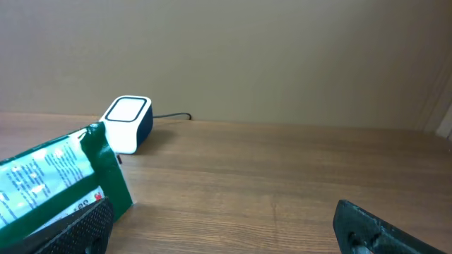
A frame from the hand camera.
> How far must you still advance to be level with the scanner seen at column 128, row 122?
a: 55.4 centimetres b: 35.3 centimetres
b
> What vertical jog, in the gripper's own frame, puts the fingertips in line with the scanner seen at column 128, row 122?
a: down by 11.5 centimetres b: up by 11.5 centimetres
a
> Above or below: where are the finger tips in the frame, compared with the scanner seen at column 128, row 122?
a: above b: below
b
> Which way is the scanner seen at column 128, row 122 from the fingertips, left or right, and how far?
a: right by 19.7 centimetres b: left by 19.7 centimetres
b
